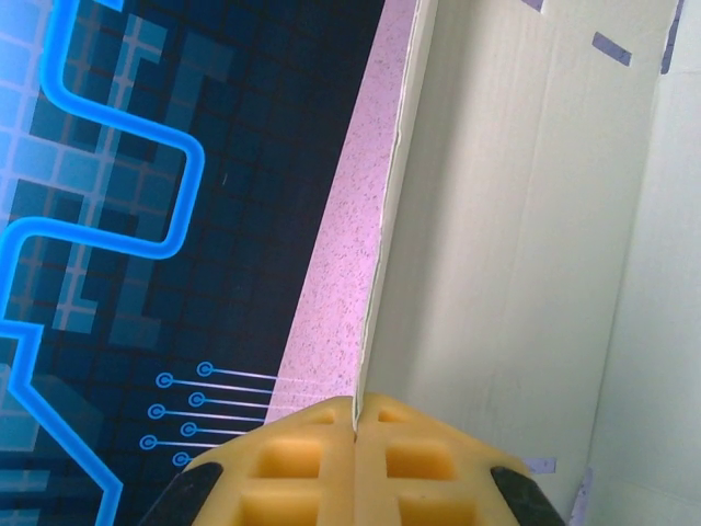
Relative to the camera, the pale panel near (515,219) sits at a depth of 0.14 m.
Between the point at (526,178) and the point at (148,157), the one closer to the camera is the point at (526,178).
The point at (654,407) is at a depth of 0.15 m.
The pale panel near (515,219) lies at a distance from the point at (148,157) of about 0.39 m.
Measured from the camera, the point at (344,77) is 0.48 m away.
Along the camera's viewing axis, the point at (49,472) is 0.44 m out.
The camera is separated from the point at (321,270) by 0.47 m.
